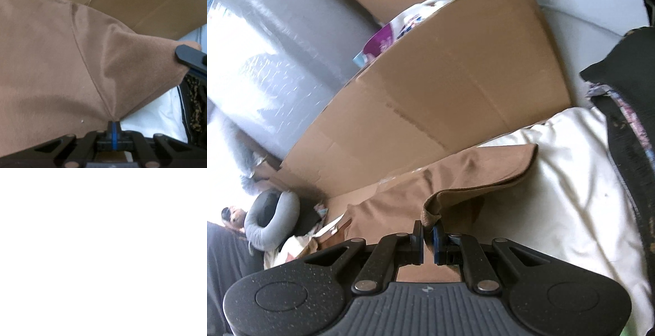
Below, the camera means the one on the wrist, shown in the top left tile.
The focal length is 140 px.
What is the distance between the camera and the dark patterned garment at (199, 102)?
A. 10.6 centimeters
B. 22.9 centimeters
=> B.
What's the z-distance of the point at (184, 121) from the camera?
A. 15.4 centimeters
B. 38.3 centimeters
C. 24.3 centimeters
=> C.
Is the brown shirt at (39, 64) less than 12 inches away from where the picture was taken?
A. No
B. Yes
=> B.
